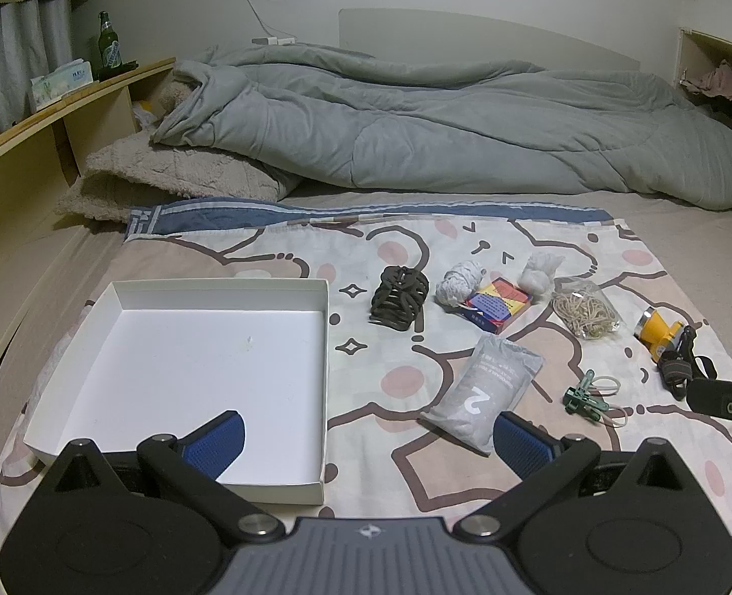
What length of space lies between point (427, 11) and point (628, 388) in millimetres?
1180

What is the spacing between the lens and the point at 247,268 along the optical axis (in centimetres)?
55.3

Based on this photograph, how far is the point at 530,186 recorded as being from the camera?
76.0cm

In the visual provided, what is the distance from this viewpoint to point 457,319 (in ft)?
1.553

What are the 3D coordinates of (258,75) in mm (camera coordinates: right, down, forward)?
(-254, -535, 766)

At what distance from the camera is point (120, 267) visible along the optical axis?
20.40 inches

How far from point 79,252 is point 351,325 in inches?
23.31

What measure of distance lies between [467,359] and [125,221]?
2.222ft

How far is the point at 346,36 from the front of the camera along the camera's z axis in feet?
3.272

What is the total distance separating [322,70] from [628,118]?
88.3 cm

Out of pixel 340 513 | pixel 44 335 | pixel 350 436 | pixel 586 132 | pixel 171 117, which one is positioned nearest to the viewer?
pixel 340 513

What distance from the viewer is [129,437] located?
318 mm

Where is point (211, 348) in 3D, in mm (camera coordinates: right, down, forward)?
(-187, 59, 429)

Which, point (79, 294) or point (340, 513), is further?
point (79, 294)

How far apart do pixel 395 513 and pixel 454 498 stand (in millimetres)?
54

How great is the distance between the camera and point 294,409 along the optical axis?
37.2 cm

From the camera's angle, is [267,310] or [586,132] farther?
[586,132]

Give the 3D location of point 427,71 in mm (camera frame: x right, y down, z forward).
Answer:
(166, -625, 900)

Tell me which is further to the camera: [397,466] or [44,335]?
[44,335]

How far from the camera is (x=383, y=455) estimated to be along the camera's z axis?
32.8cm

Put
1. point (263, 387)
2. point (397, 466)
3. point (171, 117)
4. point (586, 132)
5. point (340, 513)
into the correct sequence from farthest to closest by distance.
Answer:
point (586, 132) → point (171, 117) → point (263, 387) → point (397, 466) → point (340, 513)

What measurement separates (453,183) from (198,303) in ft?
1.801

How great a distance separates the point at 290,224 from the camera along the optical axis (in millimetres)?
611
